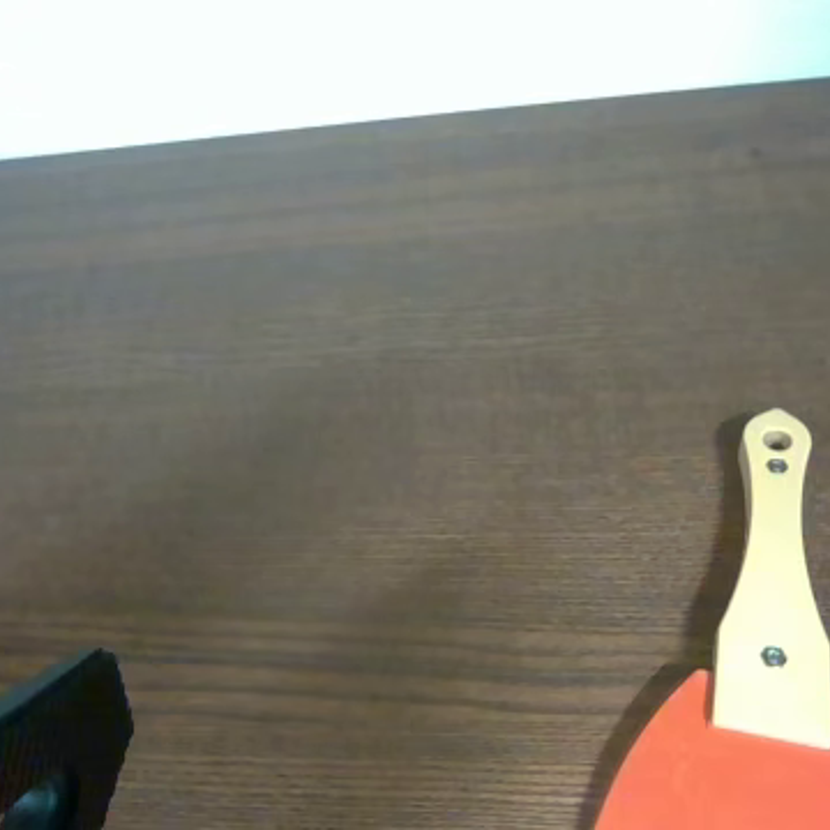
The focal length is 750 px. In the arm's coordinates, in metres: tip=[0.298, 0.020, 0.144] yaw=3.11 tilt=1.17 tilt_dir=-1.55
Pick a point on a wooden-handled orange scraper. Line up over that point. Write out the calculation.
Wooden-handled orange scraper: pixel (775, 605)
Where the gripper would land: below the image
Offset right in the image ≈ 0.081 m
Offset up in the image ≈ 0.082 m
Image right, in the arm's axes = (cos(yaw), sin(yaw)) = (cos(3.11), sin(3.11)) = (-1.000, 0.032)
Image up, in the arm's axes = (-sin(yaw), cos(yaw)) = (-0.032, -1.000)
Move = offset right × image right + offset up × image up = 0.081 × (-1.000, 0.032) + 0.082 × (-0.032, -1.000) = (-0.084, -0.079) m
Target = tip + move = (0.298, 0.020) + (-0.084, -0.079) = (0.214, -0.059) m
Distance to move = √((-0.084)² + (-0.079)²) = 0.115 m
Lined up to begin with (within 0.02 m)? 0.115 ≥ 0.02, so no
